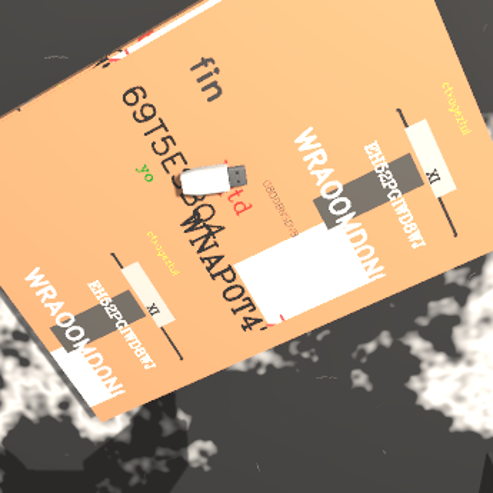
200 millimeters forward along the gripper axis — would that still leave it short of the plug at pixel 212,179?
No.
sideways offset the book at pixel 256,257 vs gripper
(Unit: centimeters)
Right by 1.1 centimeters.
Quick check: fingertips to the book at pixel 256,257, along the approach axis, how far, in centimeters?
15.6 centimeters.
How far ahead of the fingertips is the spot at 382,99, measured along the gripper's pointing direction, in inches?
6.1 inches.
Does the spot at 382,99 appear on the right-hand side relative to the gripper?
Yes.
